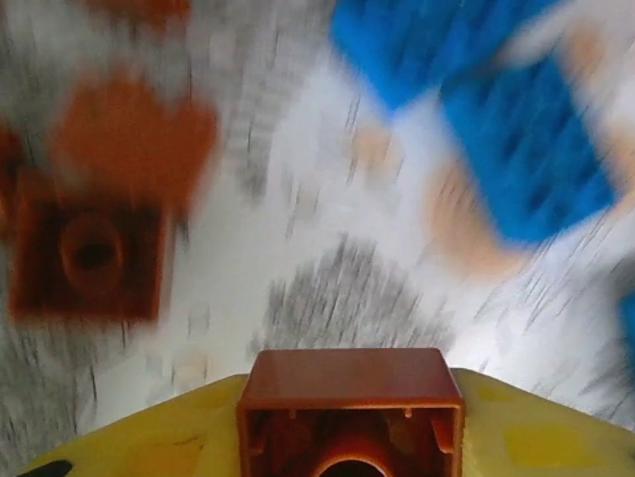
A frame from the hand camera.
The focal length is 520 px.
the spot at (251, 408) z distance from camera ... 7.8 centimeters.
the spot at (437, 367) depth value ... 8.9 centimeters.
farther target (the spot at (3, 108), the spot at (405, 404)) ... The spot at (3, 108).
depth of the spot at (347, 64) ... 14.6 centimeters.
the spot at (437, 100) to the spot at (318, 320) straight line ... 7.3 centimeters.
